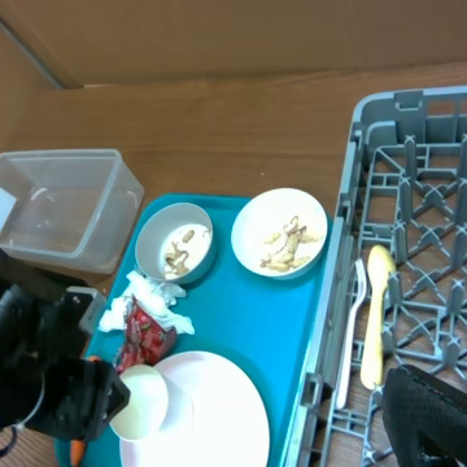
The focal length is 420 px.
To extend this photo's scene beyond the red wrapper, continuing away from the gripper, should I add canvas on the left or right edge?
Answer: Left.
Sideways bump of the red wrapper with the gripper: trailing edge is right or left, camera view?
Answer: Right.
